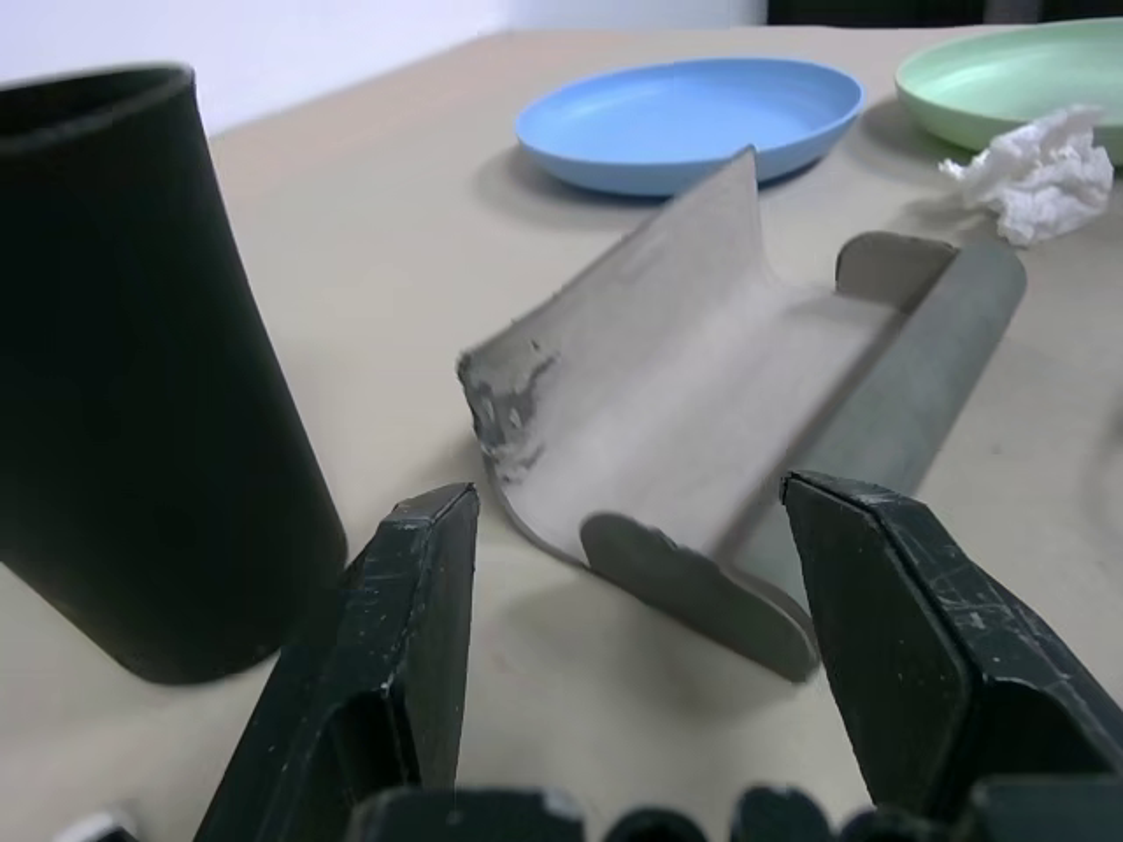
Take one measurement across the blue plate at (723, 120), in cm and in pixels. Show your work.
Physical span ≈ 17.2 cm
Endpoints: (526, 150), (863, 100)
Span in the image = √((863 - 526)² + (150 - 100)²) = 341 px
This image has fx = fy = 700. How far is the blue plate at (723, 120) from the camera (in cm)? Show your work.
Depth = focal length · physical span / span in the image = 700 · 17.2 / 341 = 35.3 cm
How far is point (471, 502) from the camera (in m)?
0.12
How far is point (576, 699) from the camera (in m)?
0.14
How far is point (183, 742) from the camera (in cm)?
14.5
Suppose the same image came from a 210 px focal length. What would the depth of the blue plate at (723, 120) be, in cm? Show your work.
Depth = focal length · physical span / span in the image = 210 · 17.2 / 341 = 10.6 cm
